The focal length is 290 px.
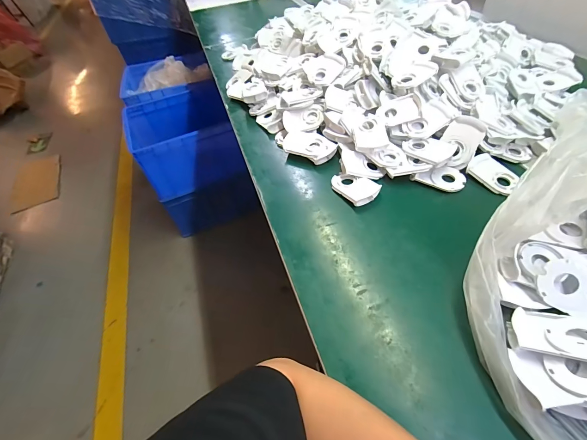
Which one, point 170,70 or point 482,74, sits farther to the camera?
point 170,70

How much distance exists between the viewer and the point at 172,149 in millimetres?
1250

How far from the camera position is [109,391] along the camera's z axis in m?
1.163

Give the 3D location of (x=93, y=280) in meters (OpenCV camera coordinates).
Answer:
(-1.096, 0.330, 1.579)

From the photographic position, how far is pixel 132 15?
6.555 ft

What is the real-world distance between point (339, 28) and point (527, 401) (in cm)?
76.0

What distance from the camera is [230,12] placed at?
1.559m

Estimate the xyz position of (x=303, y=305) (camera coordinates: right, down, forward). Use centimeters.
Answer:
(1.3, 11.0, 36.9)

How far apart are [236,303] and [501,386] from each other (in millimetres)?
1370

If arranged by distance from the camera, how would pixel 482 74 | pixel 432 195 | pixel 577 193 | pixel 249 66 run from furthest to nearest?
pixel 249 66 > pixel 482 74 > pixel 432 195 > pixel 577 193

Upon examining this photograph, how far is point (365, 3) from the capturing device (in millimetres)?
765

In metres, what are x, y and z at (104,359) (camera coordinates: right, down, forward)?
(-0.785, 0.579, 1.200)

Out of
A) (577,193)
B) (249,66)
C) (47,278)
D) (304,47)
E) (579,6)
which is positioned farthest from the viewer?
(47,278)

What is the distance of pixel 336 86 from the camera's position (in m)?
0.595

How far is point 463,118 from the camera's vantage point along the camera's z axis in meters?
0.497

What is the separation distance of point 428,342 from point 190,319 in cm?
124.9

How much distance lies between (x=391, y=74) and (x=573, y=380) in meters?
0.540

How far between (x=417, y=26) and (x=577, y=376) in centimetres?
68.0

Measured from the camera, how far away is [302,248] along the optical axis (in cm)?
43.1

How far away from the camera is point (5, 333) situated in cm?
132.3

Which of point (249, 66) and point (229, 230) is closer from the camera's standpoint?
point (249, 66)

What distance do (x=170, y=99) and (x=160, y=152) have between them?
17.96 inches

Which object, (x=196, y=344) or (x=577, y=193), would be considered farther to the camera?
(x=196, y=344)
